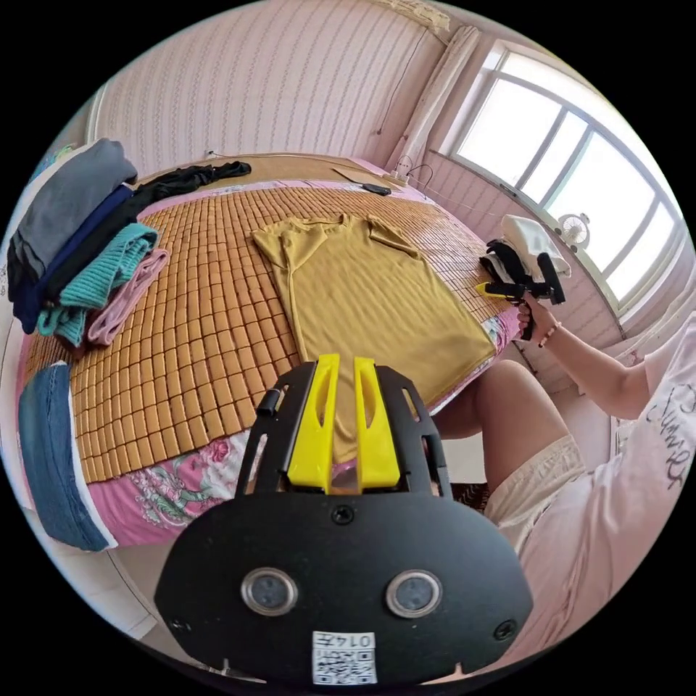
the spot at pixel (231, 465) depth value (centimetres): 21.6
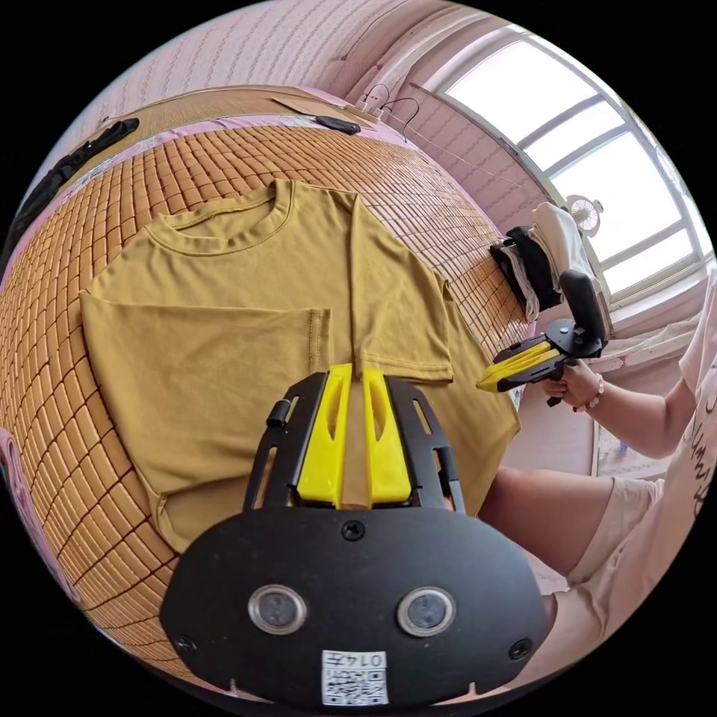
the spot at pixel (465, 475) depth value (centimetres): 25.6
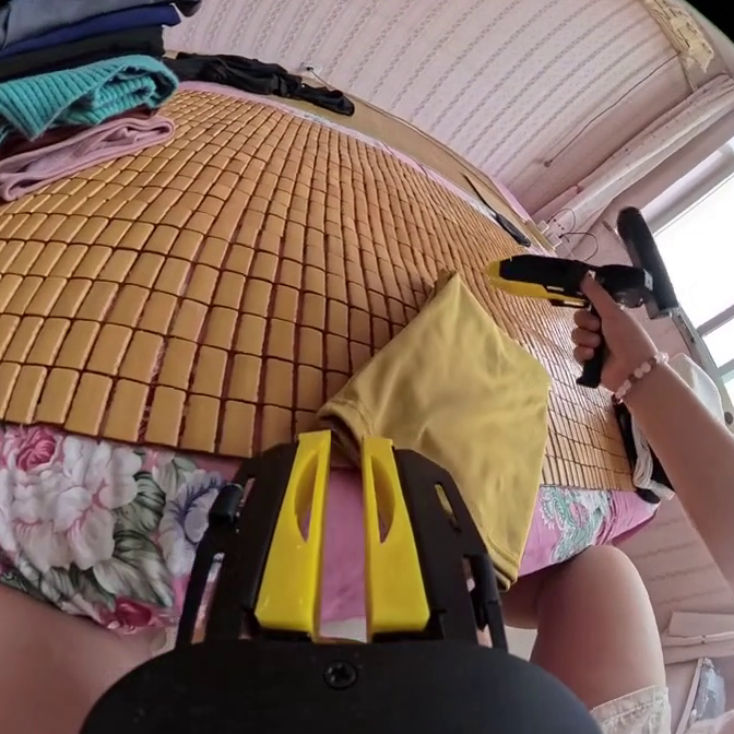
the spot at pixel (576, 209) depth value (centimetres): 166.4
